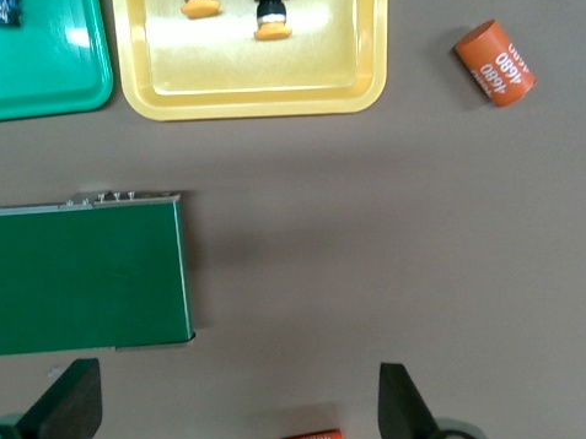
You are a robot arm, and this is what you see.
Query: I want to know how far point (419, 172) is from the camera. Measure in mm. Digits only.
Result: 540
Query: Estimate depth: point (128, 101). Measure in mm. Digits only.
Result: 465
Query: what depth is point (506, 316) at
Measure in mm. Digits only.
Result: 603
Query: Work out whether point (30, 173) or point (468, 423) is the more distant one.
Result: point (468, 423)
Query: how far between point (506, 316) and point (419, 172)
Measure in mm. Digits only.
Result: 223
